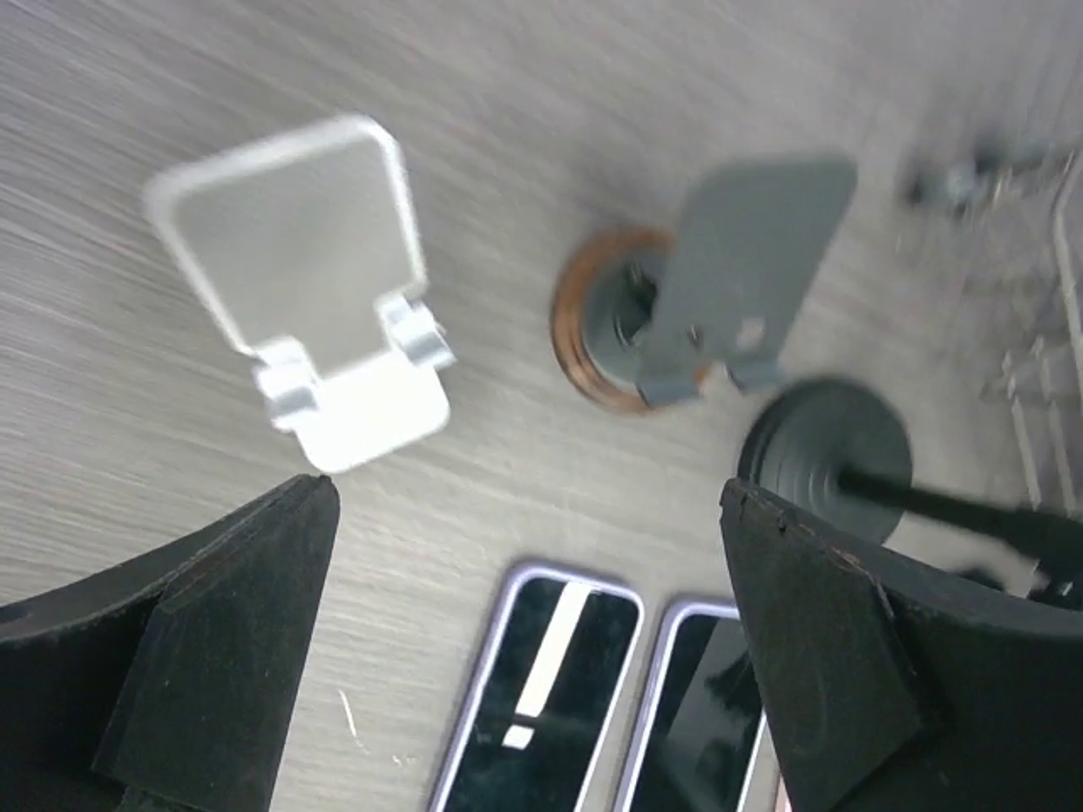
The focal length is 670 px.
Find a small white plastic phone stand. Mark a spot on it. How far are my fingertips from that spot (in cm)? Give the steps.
Where the fingertips would meet: at (528, 491), depth: about 14.9 cm
Small white plastic phone stand: at (324, 286), depth: about 20.7 cm
Ahead = object depth - fingertip depth = 20.7 - 14.9 = 5.8 cm
Right of the fingertips: about -6.5 cm
Down from the fingertips: about -5.7 cm
Total distance = sqrt(ahead^2 + right^2 + down^2) = sqrt(5.8^2 + (-6.5)^2 + (-5.7)^2) = 10.4 cm
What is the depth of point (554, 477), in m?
0.333
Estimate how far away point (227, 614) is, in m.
0.098
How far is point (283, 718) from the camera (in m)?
0.118
